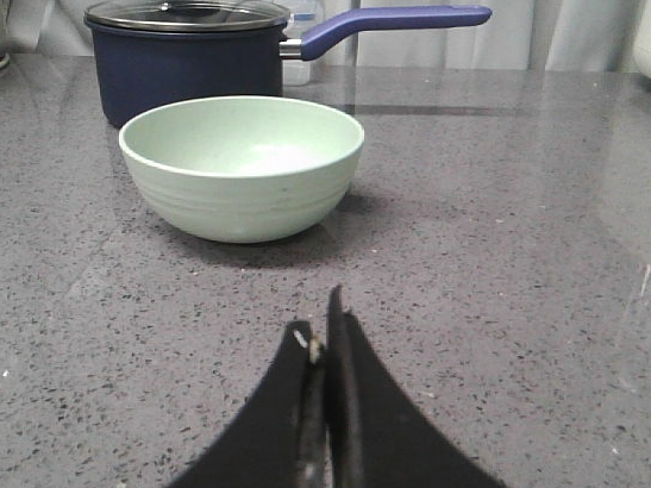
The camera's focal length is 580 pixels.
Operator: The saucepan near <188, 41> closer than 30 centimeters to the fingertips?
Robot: No.
